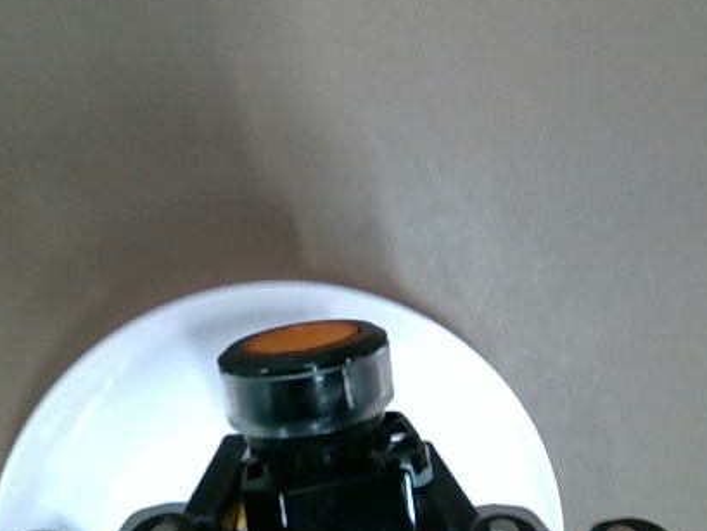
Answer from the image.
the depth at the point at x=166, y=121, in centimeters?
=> 21.9 cm
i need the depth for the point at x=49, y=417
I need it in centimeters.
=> 21.5 cm
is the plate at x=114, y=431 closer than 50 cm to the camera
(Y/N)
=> Y
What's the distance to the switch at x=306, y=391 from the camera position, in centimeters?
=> 12.7 cm
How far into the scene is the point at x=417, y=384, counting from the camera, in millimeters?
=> 226 mm
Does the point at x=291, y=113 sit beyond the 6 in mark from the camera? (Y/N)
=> Y
